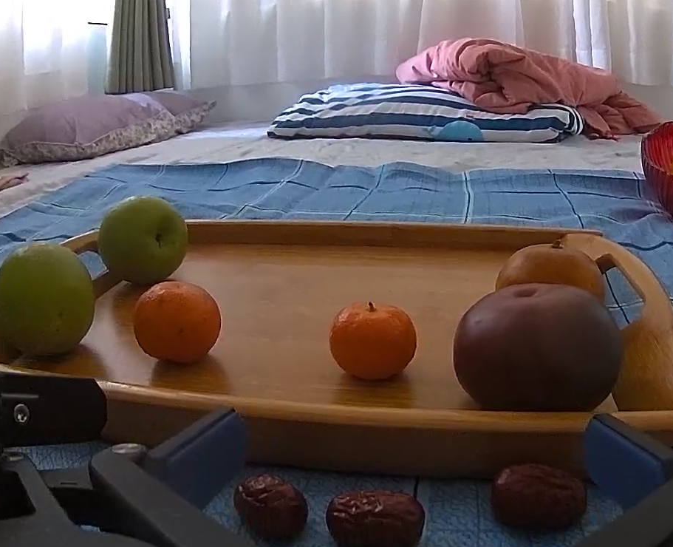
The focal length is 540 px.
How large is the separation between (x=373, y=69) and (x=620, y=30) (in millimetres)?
797

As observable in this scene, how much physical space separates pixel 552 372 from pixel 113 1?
184.3cm

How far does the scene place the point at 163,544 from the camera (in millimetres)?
66

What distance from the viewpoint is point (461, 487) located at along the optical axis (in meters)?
0.174

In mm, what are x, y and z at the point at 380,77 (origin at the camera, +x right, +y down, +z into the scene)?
(126, -619, 1672)

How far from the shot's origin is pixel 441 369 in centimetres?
24.1

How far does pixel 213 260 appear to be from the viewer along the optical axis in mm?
398

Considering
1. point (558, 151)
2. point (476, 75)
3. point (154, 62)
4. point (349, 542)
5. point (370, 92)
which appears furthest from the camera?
point (154, 62)

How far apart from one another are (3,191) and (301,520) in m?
1.003

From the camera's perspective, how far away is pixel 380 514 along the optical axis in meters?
0.144

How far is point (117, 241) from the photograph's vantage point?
33.4cm

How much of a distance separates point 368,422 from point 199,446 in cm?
7.9

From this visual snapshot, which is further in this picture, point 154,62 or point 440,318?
point 154,62

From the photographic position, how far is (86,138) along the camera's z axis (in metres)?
1.256

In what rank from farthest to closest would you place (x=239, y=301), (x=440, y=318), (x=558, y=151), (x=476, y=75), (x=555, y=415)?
(x=476, y=75) → (x=558, y=151) → (x=239, y=301) → (x=440, y=318) → (x=555, y=415)

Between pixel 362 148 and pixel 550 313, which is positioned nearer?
pixel 550 313

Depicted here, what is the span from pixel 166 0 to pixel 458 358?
1.906m

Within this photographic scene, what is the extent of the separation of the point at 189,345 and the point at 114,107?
4.614 ft

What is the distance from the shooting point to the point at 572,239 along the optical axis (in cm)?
36.5

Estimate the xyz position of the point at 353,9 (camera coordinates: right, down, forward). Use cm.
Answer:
(3.3, -84.5, 163.1)

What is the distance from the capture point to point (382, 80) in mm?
1676

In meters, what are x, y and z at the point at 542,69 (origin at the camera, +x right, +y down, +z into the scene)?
(0.467, -0.479, 1.159)

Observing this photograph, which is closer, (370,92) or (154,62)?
(370,92)
